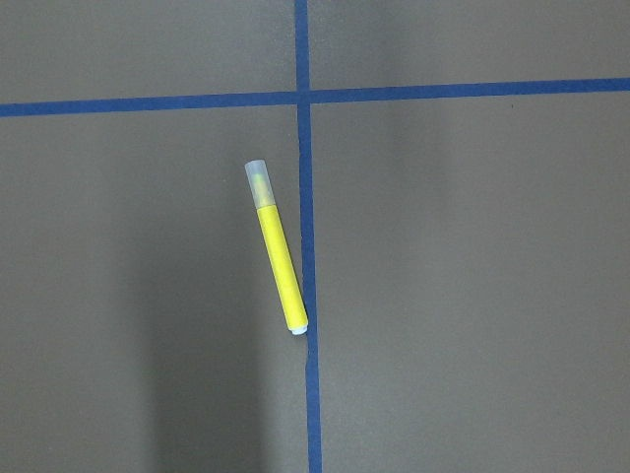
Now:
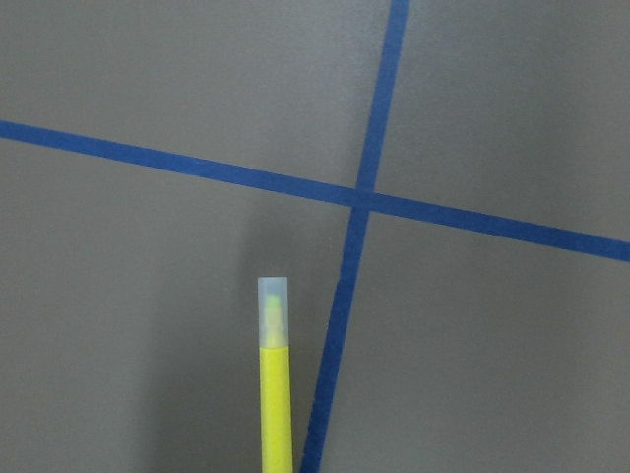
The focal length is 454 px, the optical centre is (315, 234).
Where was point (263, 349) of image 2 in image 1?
[259, 209]
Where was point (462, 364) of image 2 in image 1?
[394, 190]
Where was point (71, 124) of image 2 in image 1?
[85, 92]
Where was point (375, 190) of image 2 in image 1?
[310, 88]
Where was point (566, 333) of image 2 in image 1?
[457, 153]
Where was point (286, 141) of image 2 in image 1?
[242, 69]
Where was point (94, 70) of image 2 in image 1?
[92, 50]
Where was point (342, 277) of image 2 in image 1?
[301, 153]
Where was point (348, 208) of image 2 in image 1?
[295, 105]
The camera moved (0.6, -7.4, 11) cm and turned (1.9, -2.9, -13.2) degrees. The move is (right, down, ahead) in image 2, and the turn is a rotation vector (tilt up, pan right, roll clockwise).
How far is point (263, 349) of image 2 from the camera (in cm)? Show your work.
Match in image 1: (259, 209)
Lens distortion: small
Corrected for the turn = (259, 209) rotated by (-1.9, 2.9, 13.2) degrees = (287, 215)
Disparity in y = 215 - 349 = -134 px
Pixels from centre = 215 - 234 = -19 px
Depth = (focal length * move down - pixels from centre * move ahead) / disparity = (454 * (-7.4) - (-19) * 11) / (-134) = (-3359.6 - (-209)) / (-134) = -3150.6 / (-134) = 23.5 cm
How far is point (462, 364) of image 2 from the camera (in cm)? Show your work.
Match in image 1: (394, 190)
Lens distortion: small
Corrected for the turn = (394, 190) rotated by (-1.9, 2.9, 13.2) degrees = (424, 227)
Disparity in y = 227 - 364 = -137 px
Pixels from centre = 227 - 234 = -7 px
Depth = (focal length * move down - pixels from centre * move ahead) / disparity = (454 * (-7.4) - (-7) * 11) / (-137) = (-3359.6 - (-77)) / (-137) = -3282.6 / (-137) = 24.0 cm
